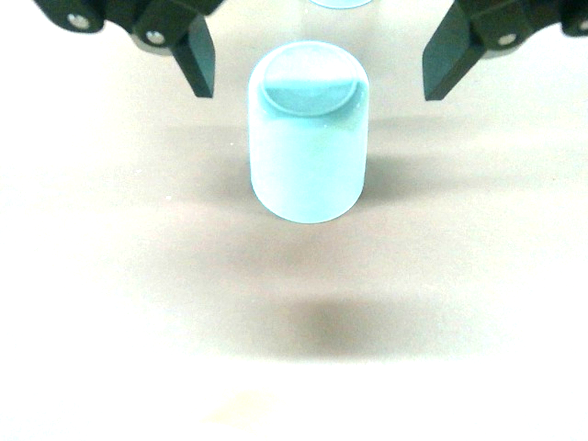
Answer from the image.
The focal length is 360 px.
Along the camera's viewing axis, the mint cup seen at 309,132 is 16.1 cm out.
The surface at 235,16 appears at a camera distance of 30.8 cm.
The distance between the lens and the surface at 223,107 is 26.7 cm.
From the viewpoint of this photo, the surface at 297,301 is 20.6 cm away.
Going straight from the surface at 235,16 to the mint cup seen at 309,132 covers 20.9 cm.
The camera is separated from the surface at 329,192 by 20.7 cm.
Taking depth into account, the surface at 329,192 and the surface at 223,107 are 11.6 cm apart.
